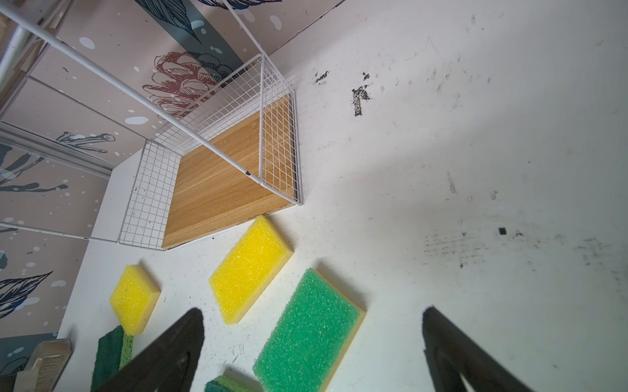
Operator: Please provide the camera-relative position of the small dark scribble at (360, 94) as an (x, y, z) triple in centimetres, using the convention x right, y down, z forward.
Robot: (6.6, -12.7, 30.6)
